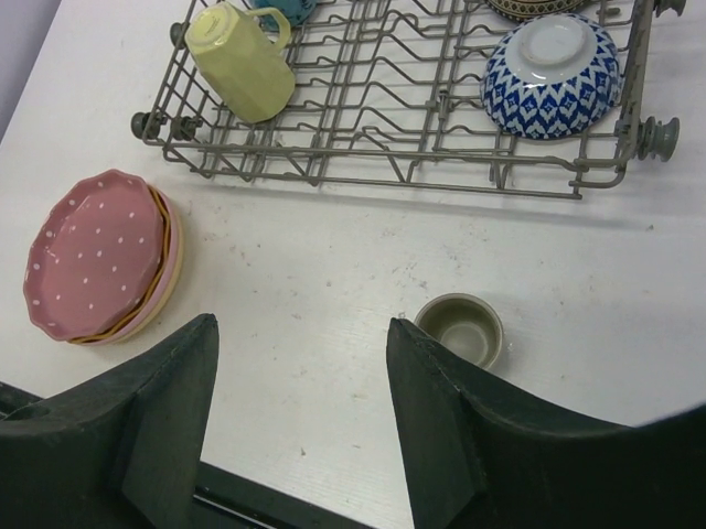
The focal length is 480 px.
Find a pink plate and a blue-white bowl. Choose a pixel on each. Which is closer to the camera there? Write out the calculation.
Pink plate: at (94, 258), depth ~ 53.5 cm
Blue-white bowl: at (552, 83), depth ~ 38.8 cm
Depths: 38.8 < 53.5
Closer to the camera: blue-white bowl
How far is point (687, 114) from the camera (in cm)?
39.1
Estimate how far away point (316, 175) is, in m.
0.513
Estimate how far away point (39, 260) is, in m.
0.564
